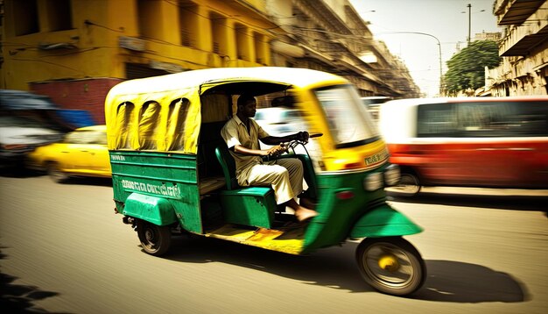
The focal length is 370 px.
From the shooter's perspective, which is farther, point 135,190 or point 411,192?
point 411,192

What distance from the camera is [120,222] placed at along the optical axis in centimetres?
626

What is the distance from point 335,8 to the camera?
46.9 metres

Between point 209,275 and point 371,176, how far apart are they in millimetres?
2066

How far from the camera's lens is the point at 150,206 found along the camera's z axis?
455cm

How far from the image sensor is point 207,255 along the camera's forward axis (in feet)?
15.6

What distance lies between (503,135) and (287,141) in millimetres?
4261

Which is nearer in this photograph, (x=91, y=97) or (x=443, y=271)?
(x=443, y=271)

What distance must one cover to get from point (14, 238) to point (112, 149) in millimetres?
2035

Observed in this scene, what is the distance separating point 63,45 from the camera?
46.9 ft

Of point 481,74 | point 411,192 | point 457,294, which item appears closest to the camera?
point 457,294

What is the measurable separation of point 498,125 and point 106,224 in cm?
680

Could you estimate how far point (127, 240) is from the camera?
5359mm

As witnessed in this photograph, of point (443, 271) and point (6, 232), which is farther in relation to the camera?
point (6, 232)

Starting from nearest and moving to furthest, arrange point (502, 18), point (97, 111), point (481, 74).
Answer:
point (97, 111) → point (502, 18) → point (481, 74)

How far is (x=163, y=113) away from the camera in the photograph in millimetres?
4492

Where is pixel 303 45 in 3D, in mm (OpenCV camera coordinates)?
(2268, -8632, 29000)

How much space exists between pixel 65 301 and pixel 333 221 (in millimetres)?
2676

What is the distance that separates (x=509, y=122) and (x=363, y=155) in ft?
13.9

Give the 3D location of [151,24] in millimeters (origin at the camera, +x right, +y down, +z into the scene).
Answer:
(-5430, -5858, 16672)

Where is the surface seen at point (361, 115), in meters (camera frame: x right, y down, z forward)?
(0.93, -0.44, 3.97)

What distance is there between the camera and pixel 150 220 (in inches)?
177

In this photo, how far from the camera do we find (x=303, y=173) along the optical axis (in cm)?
443
